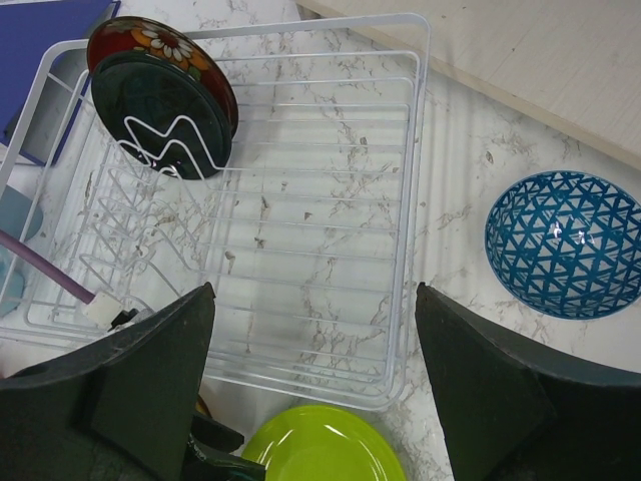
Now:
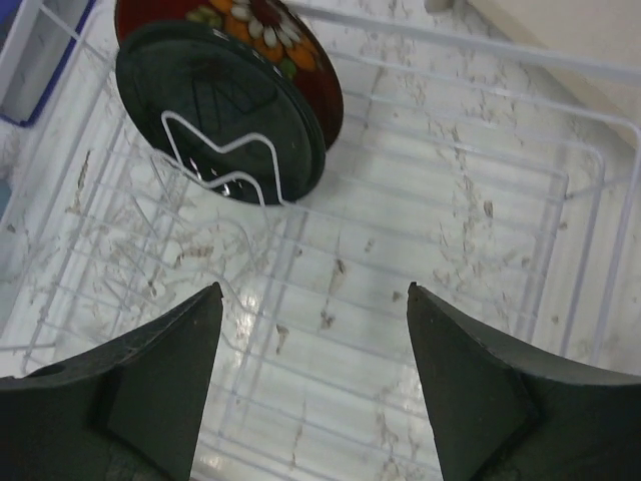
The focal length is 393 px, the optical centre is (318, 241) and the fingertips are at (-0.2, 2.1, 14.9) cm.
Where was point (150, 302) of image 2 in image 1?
[138, 260]
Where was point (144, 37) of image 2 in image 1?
[103, 66]
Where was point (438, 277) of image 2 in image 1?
[335, 195]
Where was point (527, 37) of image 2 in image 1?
[337, 14]
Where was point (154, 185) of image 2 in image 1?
[135, 183]
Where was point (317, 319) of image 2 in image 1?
[254, 243]
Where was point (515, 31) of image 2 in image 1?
[330, 14]
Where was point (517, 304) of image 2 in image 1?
[394, 200]
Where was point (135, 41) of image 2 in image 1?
[97, 69]
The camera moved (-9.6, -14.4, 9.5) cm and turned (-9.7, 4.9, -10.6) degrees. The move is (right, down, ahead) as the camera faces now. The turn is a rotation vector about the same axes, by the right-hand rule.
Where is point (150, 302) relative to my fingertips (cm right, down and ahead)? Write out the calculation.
In image 1: (138, 260)
Lens distortion: small
With the camera's turn undone = (138, 260) rotated by (9.7, -4.9, 10.6) degrees = (99, 154)
Disparity in y = 154 - 302 = -148 px
Pixels from centre = 154 - 241 = -87 px
Depth = (focal length * move down - pixels from centre * move ahead) / disparity = (393 * (-14.4) - (-87) * 9.5) / (-148) = (-5659.2 - (-826.5)) / (-148) = -4832.7 / (-148) = 32.7 cm
Right of the camera = (x - centre x) * depth / focal length = (150 - 318) * 32.7 / 393 = -14.0 cm
Down from the camera = (y - centre y) * depth / focal length = (302 - 241) * 32.7 / 393 = 5.1 cm
From the fingertips = (right, down, depth) - fingertips = (-14.0, 5.1, 32.7) - (-0.2, 2.1, 14.9) = (-13.8, 3.0, 17.8) cm
Between the fingers? no
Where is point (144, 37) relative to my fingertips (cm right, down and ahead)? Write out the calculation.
In image 1: (103, 66)
Lens distortion: small
With the camera's turn undone = (103, 66) rotated by (9.7, -4.9, 10.6) degrees = (79, -81)
Disparity in y = -81 - 37 = -118 px
Pixels from centre = -81 - 241 = -322 px
Depth = (focal length * move down - pixels from centre * move ahead) / disparity = (393 * (-14.4) - (-322) * 9.5) / (-118) = (-5659.2 - (-3059)) / (-118) = -2600.2 / (-118) = 22.0 cm
Right of the camera ~ -9.9 cm
Down from the camera ~ -11.6 cm
From the fingertips = (right, down, depth) - fingertips = (-9.9, -11.6, 22.0) - (-0.2, 2.1, 14.9) = (-9.7, -13.7, 7.1) cm
Between the fingers? no
